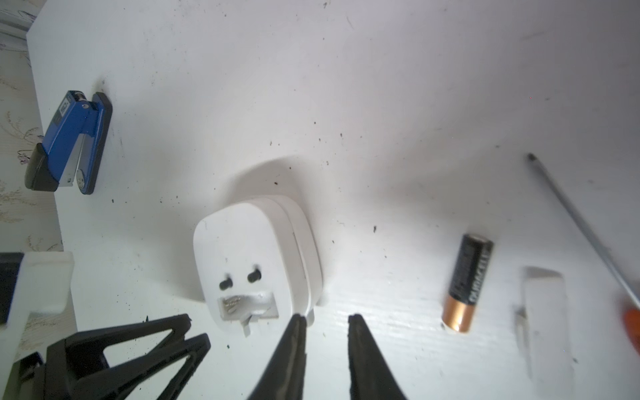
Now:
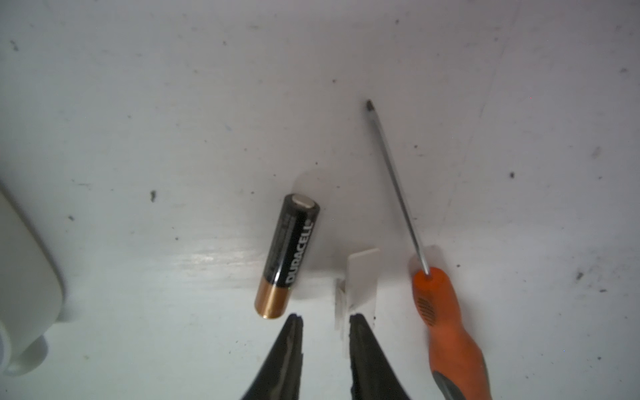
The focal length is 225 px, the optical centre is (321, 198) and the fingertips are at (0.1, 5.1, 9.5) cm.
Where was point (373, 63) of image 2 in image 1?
[532, 127]
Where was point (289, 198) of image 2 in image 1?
[467, 235]
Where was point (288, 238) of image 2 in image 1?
[469, 264]
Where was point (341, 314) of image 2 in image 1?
[525, 341]
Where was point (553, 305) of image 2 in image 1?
out of view
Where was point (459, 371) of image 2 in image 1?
out of view
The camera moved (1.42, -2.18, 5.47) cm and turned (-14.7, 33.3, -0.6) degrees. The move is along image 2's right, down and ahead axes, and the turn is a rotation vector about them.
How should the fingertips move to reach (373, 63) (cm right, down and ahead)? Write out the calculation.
In image 1: (532, 127)
Lens distortion: small, but non-square pixels can throw off triangulation
Depth ~ 8.1 cm
Right of the camera ~ 1.9 cm
Down from the camera ~ -4.5 cm
From the fingertips = (right, down, depth) - fingertips = (1.9, -4.5, 8.1) - (0.1, 5.1, 9.5) = (1.8, -9.6, -1.4) cm
Would closing now pinch that exact spot? no
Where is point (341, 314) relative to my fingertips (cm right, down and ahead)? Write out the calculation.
In image 1: (525, 341)
Lens distortion: small
Corrected for the turn = (525, 341) rotated by (14.7, -33.3, 0.6) degrees = (347, 247)
Shift in y = 247 - 314 = -67 px
Pixels from centre = 247 - 198 = 49 px
Depth = (focal length * move down - pixels from centre * move ahead) / shift = (225 * (-2.18) - 49 * 5.47) / (-67) = (-490.5 - 268.03) / (-67) = -758.53 / (-67) = 11.3 cm
Right of the camera ~ 1.0 cm
Down from the camera ~ 5.4 cm
From the fingertips = (right, down, depth) - fingertips = (1.0, 5.4, 11.3) - (0.1, 5.1, 9.5) = (0.9, 0.3, 1.8) cm
Would closing now pinch that exact spot? maybe
